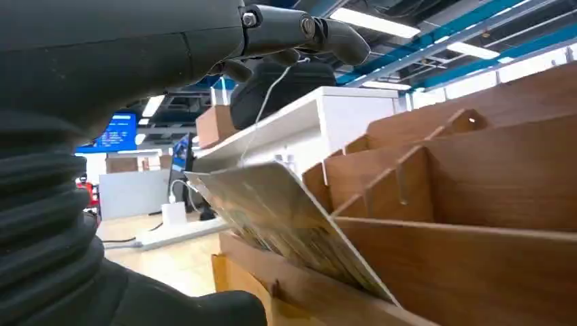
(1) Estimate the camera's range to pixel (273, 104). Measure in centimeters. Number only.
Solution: 67.5
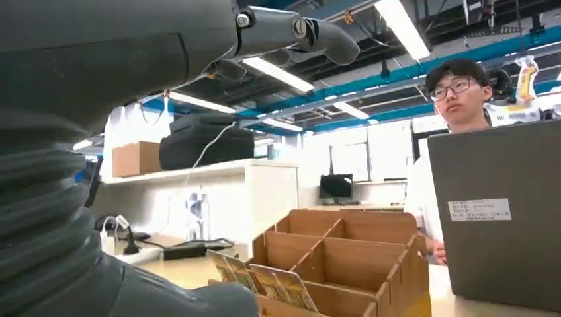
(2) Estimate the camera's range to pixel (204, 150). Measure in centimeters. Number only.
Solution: 79.6
